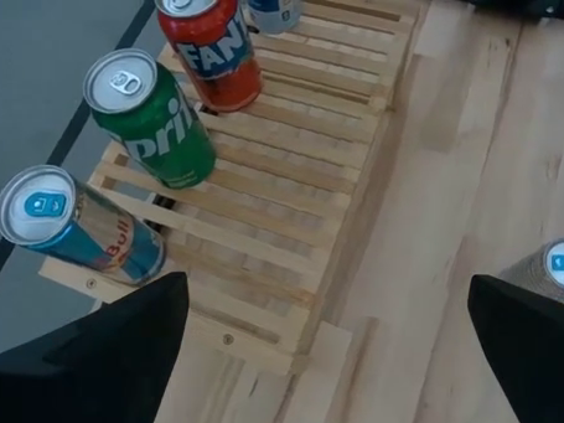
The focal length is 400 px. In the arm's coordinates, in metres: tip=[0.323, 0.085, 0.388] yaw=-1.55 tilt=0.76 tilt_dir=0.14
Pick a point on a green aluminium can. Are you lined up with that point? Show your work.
Green aluminium can: at (141, 111)
Going straight down, the gripper lands at: (350, 374)
Offset right in the image ≈ -0.133 m
Offset up in the image ≈ 0.155 m
Image right, in the arm's axes = (cos(yaw), sin(yaw)) = (cos(-1.55), sin(-1.55)) = (0.021, -1.000)
Image up, in the arm's axes = (-sin(yaw), cos(yaw)) = (1.000, 0.021)
Move = offset right × image right + offset up × image up = -0.133 × (0.021, -1.000) + 0.155 × (1.000, 0.021) = (0.152, 0.136) m
Goal = tip + move = (0.323, 0.085) + (0.152, 0.136) = (0.475, 0.221) m
Length of the move = √(0.152² + 0.136²) = 0.204 m
Lined up (within 0.02 m)? 0.204 ≥ 0.02, so no
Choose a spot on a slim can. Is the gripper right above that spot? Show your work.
Slim can: at (56, 217)
Going straight down, the gripper lands at: (350, 374)
Offset right in the image ≈ -0.170 m
Offset up in the image ≈ 0.073 m
Image right, in the arm's axes = (cos(yaw), sin(yaw)) = (cos(-1.55), sin(-1.55)) = (0.021, -1.000)
Image up, in the arm's axes = (-sin(yaw), cos(yaw)) = (1.000, 0.021)
Move = offset right × image right + offset up × image up = -0.170 × (0.021, -1.000) + 0.073 × (1.000, 0.021) = (0.069, 0.172) m
Goal = tip + move = (0.323, 0.085) + (0.069, 0.172) = (0.392, 0.257) m
Length of the move = √(0.069² + 0.172²) = 0.185 m
Lined up (within 0.02 m)? 0.185 ≥ 0.02, so no
